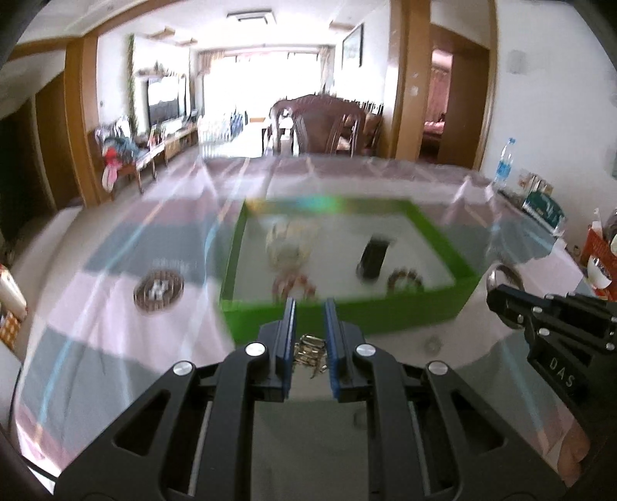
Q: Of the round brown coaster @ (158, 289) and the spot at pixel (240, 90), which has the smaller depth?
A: The round brown coaster @ (158, 289)
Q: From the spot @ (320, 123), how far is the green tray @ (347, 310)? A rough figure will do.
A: About 102 centimeters
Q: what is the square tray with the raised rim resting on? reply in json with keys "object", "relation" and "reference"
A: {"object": "square tray", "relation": "on", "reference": "table"}
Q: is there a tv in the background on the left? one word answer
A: yes
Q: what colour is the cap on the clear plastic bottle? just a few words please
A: blue
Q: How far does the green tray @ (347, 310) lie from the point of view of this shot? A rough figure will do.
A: About 21 centimeters
